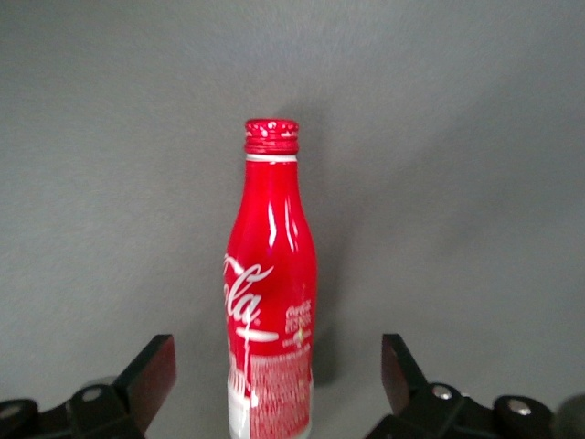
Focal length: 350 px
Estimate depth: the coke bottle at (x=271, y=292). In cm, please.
16.1
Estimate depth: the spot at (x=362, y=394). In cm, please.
24.9
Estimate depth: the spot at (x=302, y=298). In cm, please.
16.9
